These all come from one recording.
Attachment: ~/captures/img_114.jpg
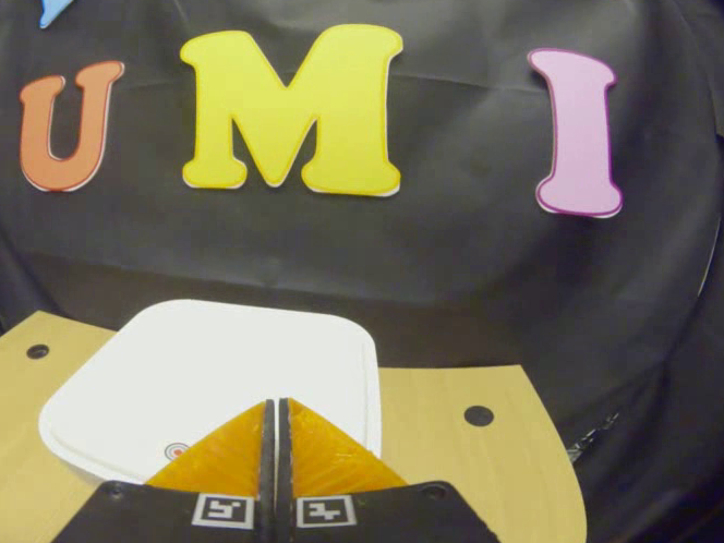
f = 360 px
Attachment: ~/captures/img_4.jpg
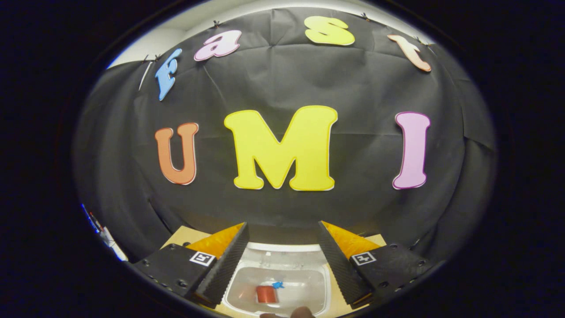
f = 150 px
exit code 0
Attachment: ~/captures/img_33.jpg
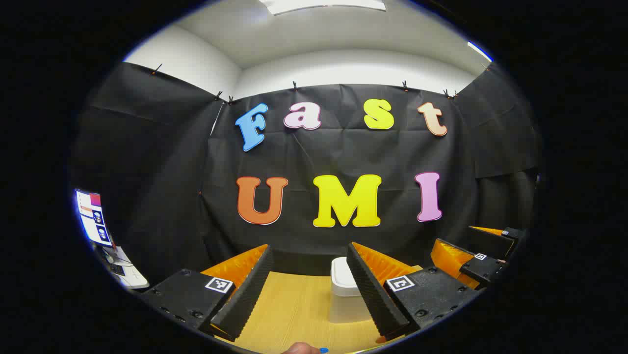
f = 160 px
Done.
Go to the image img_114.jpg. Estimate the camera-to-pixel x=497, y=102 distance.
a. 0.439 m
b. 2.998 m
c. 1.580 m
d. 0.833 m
a
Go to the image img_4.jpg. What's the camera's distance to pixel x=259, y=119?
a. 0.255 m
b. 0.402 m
b
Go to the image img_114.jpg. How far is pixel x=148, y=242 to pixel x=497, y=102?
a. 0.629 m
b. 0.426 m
a
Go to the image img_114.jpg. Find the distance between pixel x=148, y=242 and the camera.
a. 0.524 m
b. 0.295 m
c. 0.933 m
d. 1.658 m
a
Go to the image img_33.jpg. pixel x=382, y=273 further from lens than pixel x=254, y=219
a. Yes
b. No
b
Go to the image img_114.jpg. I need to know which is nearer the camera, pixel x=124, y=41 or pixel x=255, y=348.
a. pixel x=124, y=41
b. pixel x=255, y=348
b
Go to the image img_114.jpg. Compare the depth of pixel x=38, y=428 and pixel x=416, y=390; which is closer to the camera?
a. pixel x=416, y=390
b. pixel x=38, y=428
b
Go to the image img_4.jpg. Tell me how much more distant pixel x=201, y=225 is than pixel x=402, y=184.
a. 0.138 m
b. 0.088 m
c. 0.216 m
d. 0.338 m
c
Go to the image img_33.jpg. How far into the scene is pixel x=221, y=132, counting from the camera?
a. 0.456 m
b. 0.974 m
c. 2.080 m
b
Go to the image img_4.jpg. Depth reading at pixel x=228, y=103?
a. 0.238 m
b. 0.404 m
b
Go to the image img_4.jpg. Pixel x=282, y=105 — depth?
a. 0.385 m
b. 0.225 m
a
